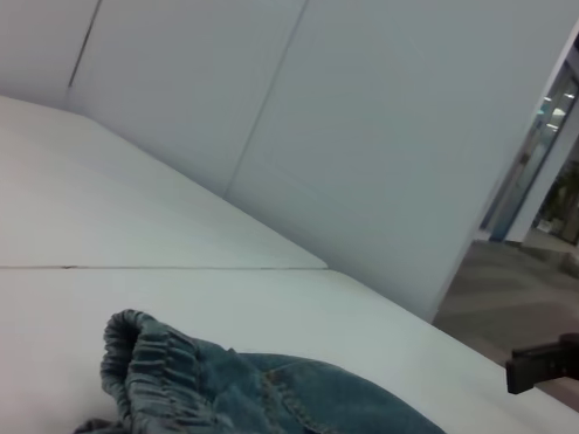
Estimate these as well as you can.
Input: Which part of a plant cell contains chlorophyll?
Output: The chloroplast
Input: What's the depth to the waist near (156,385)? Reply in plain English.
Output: Somewhere near 34.2 centimeters.
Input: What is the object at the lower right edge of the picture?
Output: It is a dark, angular piece that appears to be part of the gripper.
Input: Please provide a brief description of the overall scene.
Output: A blue denim garment with a gathered edge lies on a white surface, with pale upright panels behind it. A dark piece of equipment enters from the right, and an indoor area with a grey floor is visible in the background.
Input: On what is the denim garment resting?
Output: The denim garment is resting on a white tabletop.
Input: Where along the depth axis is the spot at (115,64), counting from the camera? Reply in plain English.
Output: It's 121.8 centimeters away.
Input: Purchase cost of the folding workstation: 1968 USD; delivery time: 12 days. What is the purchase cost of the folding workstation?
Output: 1968 USD
